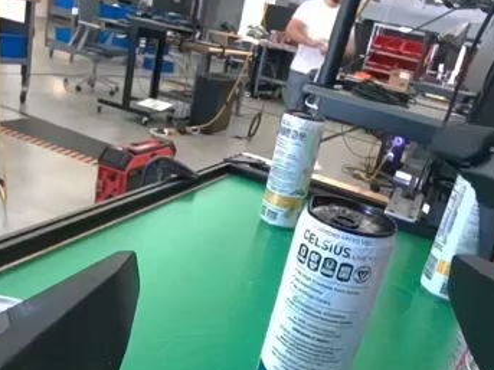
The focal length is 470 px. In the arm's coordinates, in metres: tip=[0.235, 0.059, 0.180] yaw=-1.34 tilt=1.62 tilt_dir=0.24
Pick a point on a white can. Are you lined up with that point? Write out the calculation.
White can: pixel (340, 252)
Where the gripper would land, going straight down: below the picture
Error right in the picture ≈ 0.046 m
Error up in the picture ≈ 0.125 m
Picture right, in the arm's axes = (cos(yaw), sin(yaw)) = (cos(-1.34), sin(-1.34)) = (0.229, -0.973)
Picture up, in the arm's axes = (-sin(yaw), cos(yaw)) = (0.973, 0.229)
Move = error right × picture right + error up × picture up = 0.046 × (0.229, -0.973) + 0.125 × (0.973, 0.229) = (0.132, -0.016) m
Target = tip + move = (0.235, 0.059) + (0.132, -0.016) = (0.367, 0.043) m
Distance to move = √(0.132² + (-0.016)²) = 0.133 m
Lined up (within 0.02 m)? 0.133 ≥ 0.02, so no
